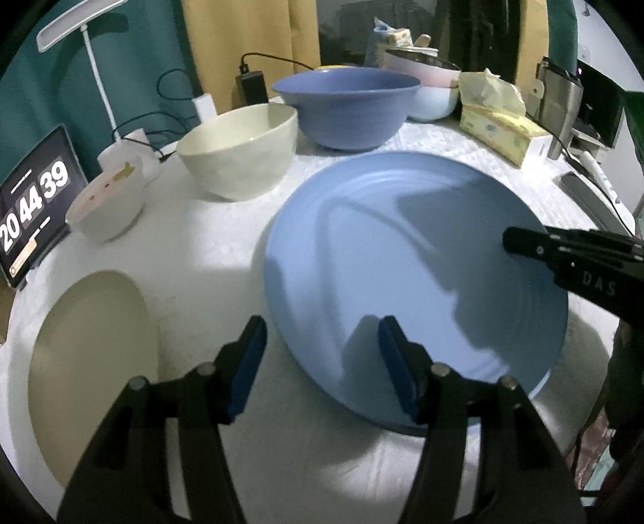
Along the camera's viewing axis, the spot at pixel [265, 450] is 10 centimeters out.
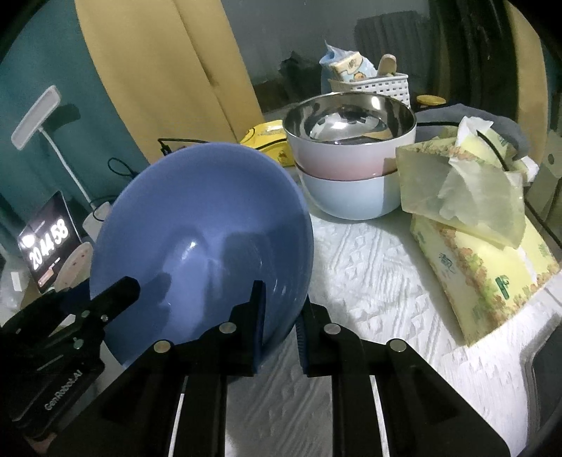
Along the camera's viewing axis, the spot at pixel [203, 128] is 32 centimeters out.
